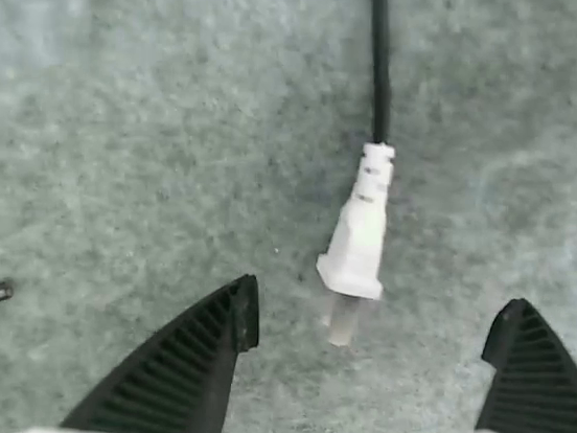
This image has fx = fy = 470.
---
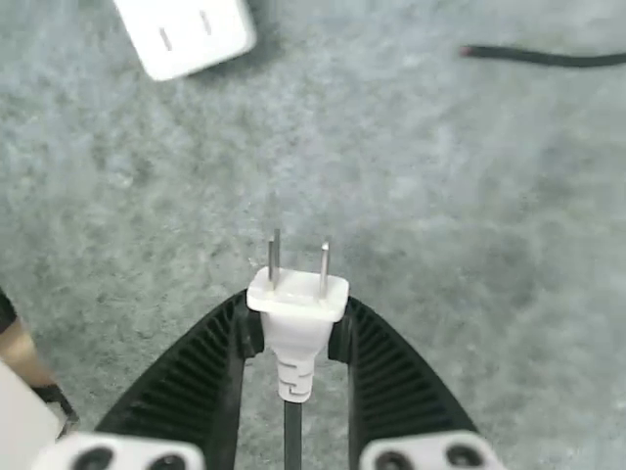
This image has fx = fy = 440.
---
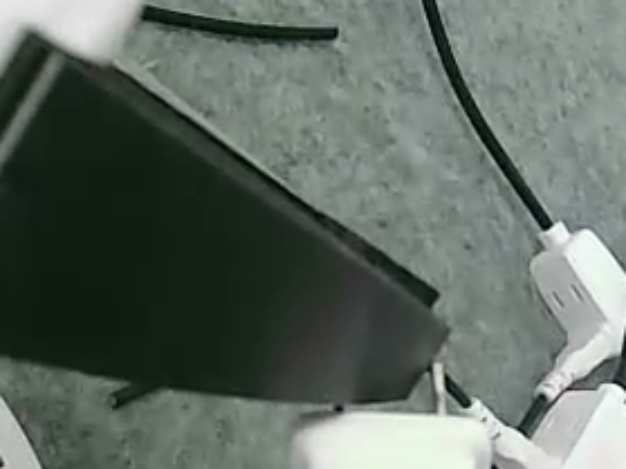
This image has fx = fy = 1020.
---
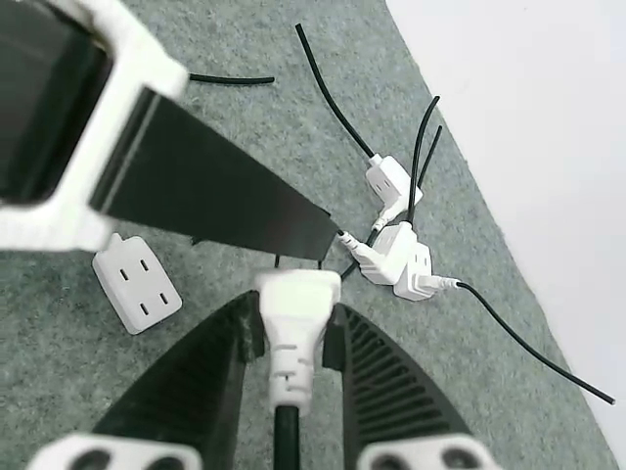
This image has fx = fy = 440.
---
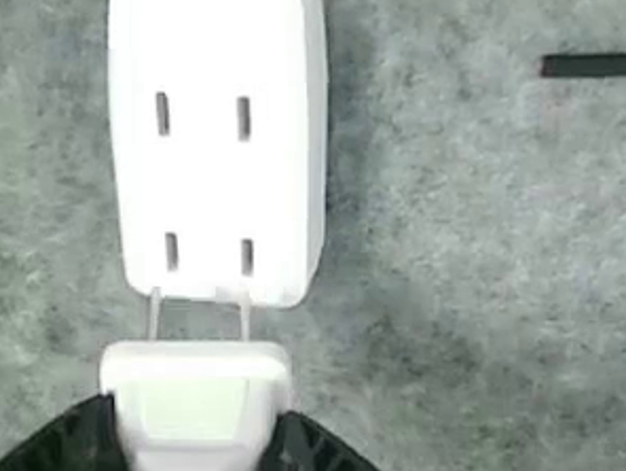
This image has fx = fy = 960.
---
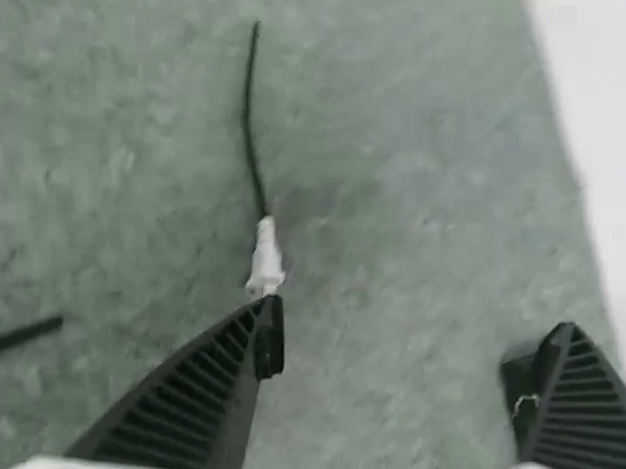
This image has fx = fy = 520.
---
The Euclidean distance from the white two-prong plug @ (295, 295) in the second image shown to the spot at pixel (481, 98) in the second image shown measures 0.098 m.
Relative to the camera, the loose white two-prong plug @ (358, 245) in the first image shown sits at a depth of 0.145 m.
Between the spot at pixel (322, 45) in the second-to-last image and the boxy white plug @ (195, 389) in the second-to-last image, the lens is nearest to the boxy white plug @ (195, 389) in the second-to-last image.
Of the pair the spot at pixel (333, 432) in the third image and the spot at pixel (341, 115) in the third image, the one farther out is the spot at pixel (341, 115) in the third image.
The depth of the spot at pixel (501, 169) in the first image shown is 0.154 m.
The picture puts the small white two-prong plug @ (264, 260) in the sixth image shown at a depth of 0.286 m.
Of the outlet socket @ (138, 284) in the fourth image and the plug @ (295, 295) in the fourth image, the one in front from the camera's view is the plug.
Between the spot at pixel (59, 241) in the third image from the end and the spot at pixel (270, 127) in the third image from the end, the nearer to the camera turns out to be the spot at pixel (59, 241) in the third image from the end.
